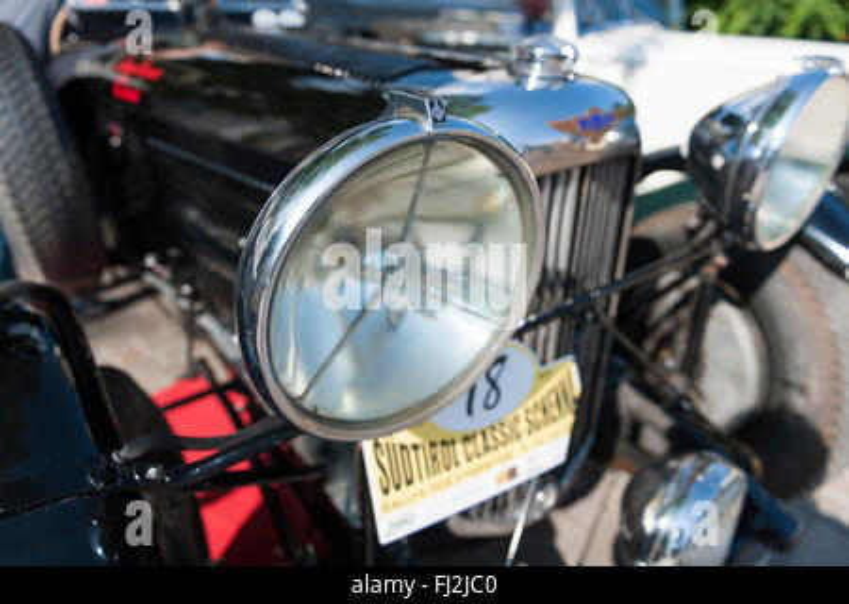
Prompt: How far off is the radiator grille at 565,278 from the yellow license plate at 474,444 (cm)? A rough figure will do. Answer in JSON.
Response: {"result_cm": 22}

